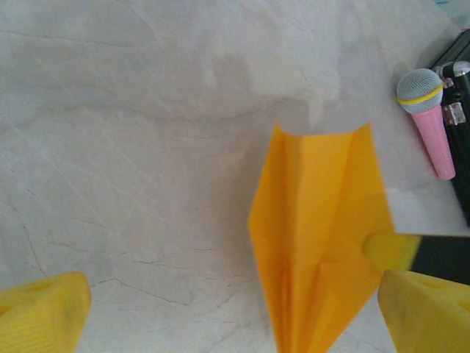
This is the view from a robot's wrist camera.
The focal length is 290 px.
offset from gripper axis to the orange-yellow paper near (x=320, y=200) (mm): right 62 / down 30
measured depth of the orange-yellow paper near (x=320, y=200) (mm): 201
